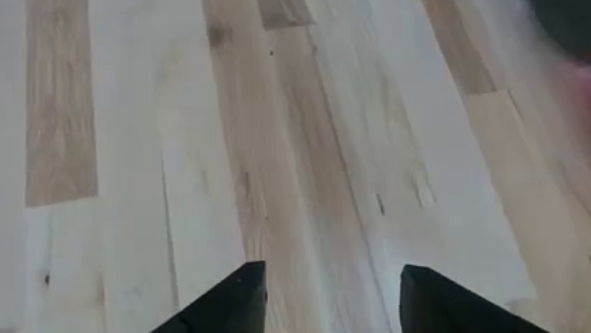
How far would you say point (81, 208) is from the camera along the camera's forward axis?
0.289 metres

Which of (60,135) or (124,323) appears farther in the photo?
(60,135)

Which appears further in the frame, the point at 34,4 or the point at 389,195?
the point at 34,4

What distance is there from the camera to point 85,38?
348 millimetres

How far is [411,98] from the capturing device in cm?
33.9

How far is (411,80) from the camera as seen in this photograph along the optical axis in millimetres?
347

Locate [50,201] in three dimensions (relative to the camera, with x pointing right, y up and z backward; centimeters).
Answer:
(-15.8, -2.3, -29.0)

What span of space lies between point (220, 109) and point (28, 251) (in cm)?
15.5

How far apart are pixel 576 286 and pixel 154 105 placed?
0.307 meters

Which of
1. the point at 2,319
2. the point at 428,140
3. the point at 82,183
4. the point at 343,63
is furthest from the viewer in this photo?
the point at 343,63

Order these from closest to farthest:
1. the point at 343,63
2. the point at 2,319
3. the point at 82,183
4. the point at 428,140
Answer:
1. the point at 2,319
2. the point at 82,183
3. the point at 428,140
4. the point at 343,63

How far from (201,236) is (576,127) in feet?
0.917

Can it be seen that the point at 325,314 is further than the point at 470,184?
No

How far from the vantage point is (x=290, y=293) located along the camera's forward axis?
0.896 ft

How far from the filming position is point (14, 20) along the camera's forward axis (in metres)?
0.352

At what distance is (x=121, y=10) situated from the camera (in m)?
0.361

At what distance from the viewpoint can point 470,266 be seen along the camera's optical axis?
28.6cm

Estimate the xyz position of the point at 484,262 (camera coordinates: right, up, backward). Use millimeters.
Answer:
(121, -62, -288)

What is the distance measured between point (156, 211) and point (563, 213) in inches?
10.68

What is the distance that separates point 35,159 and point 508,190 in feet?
1.051

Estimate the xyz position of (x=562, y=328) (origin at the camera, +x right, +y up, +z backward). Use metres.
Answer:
(0.164, -0.099, -0.272)

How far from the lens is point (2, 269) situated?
0.269 m
